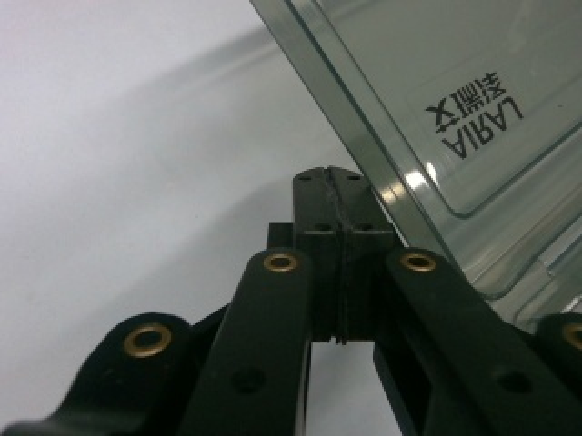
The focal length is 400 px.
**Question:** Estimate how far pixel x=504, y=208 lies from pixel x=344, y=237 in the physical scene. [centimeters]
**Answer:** About 6.6 cm

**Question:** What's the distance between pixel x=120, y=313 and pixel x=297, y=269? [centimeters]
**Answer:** About 5.7 cm

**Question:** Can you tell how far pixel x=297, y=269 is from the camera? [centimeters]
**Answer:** About 7.5 cm

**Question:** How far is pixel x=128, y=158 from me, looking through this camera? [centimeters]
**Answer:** About 12.1 cm

